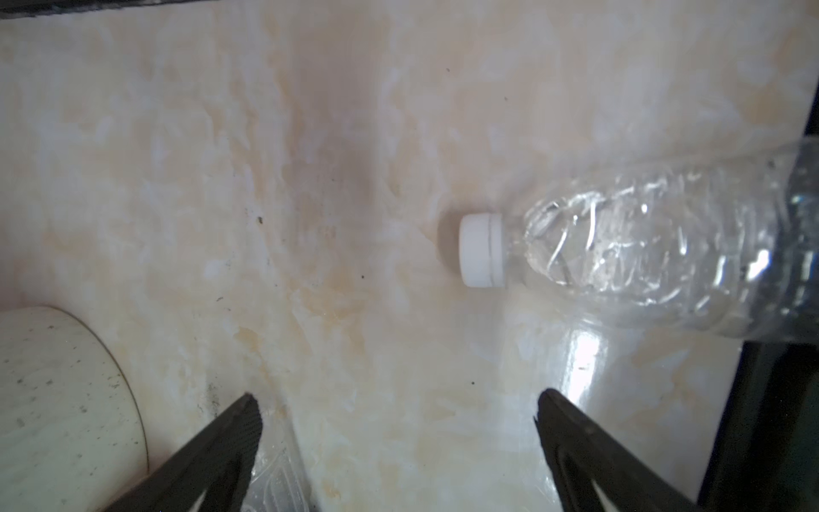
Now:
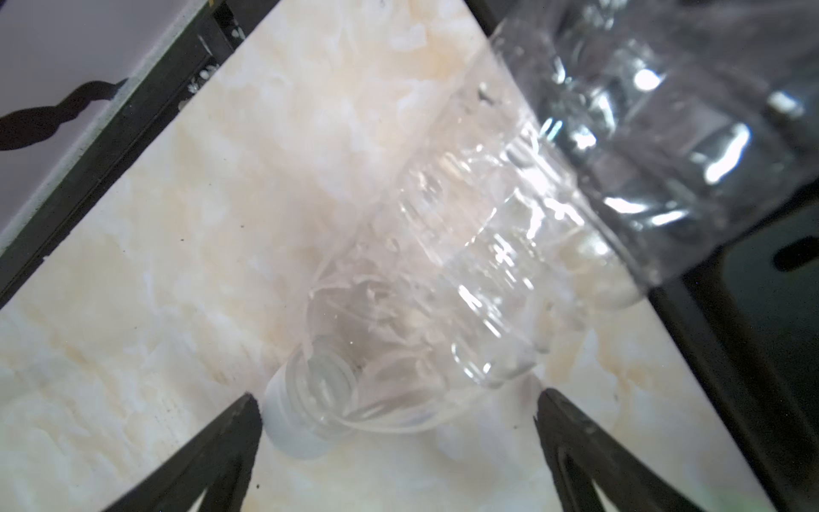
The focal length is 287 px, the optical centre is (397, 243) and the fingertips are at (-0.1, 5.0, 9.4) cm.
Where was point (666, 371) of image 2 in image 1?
[706, 405]
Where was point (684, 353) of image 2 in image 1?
[729, 402]
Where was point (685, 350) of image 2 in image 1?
[732, 400]
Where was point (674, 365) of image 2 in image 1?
[715, 405]
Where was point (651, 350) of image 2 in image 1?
[710, 388]
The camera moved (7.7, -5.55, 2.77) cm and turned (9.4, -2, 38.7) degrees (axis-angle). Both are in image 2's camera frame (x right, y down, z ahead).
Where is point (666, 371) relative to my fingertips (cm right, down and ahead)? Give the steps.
Same point in image 1: (706, 405)
Lens distortion: small
Without the rotation = (706, 405) rotated by (-9.4, 2, -38.7) degrees = (796, 212)
Shift in y = 212 - 371 = -159 px
Pixels from centre = 212 - 243 = -31 px
Depth = (focal length * move down - pixels from centre * move ahead) / shift = (287 * (-5.55) - (-31) * 2.77) / (-159) = (-1592.85 - (-85.87)) / (-159) = -1506.98 / (-159) = 9.5 cm
Right of the camera: about 8.9 cm
Down from the camera: about 4.0 cm
From the fingertips = (right, down, depth) - fingertips = (8.9, 4.0, 9.5) - (-0.1, 5.0, 9.4) = (9.0, -1.0, 0.1) cm
Would closing now pinch that exact spot? no
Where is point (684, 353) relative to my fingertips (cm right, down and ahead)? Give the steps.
Same point in image 1: (729, 402)
Lens distortion: small
Without the rotation = (729, 402) rotated by (-9.4, 2, -38.7) degrees = (812, 194)
Shift in y = 194 - 353 = -159 px
Pixels from centre = 194 - 243 = -49 px
Depth = (focal length * move down - pixels from centre * move ahead) / shift = (287 * (-5.55) - (-49) * 2.77) / (-159) = (-1592.85 - (-135.73)) / (-159) = -1457.12 / (-159) = 9.2 cm
Right of the camera: about 9.2 cm
Down from the camera: about 3.3 cm
From the fingertips = (right, down, depth) - fingertips = (9.2, 3.3, 9.2) - (-0.1, 5.0, 9.4) = (9.3, -1.7, -0.2) cm
Would closing now pinch that exact spot? no
